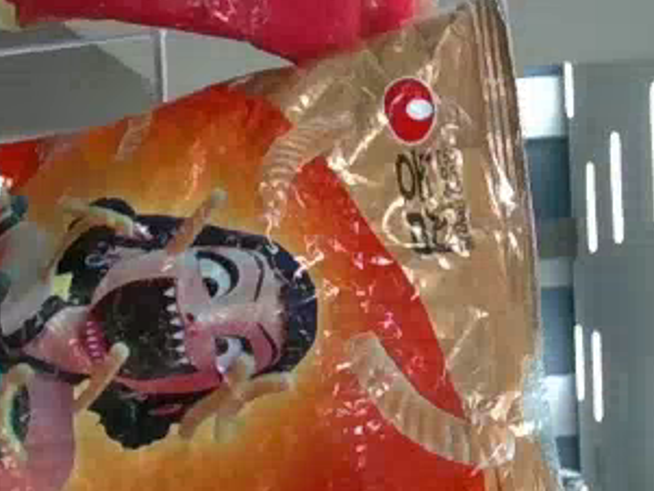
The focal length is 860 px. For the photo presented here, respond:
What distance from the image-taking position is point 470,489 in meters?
0.20

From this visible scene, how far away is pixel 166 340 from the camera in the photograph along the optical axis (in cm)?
19.1

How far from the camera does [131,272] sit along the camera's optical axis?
0.622ft

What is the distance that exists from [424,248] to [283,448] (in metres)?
0.06

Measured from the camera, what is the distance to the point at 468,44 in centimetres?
21.5

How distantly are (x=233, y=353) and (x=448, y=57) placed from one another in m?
0.09

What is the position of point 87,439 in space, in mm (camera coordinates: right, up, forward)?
(-55, -45, 193)

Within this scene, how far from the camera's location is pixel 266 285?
0.634 feet

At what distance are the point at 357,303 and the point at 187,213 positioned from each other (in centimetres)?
4.4

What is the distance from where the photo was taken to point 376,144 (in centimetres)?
20.5

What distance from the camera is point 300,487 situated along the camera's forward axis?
0.644 feet

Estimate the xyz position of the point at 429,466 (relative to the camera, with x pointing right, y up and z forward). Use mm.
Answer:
(24, -52, 198)

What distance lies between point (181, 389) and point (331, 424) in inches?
1.40

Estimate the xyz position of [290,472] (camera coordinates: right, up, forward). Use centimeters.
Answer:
(-0.9, -5.3, 19.6)

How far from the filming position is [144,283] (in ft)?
0.62

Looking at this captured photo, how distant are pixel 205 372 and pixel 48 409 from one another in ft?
0.12

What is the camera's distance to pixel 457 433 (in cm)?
20.0
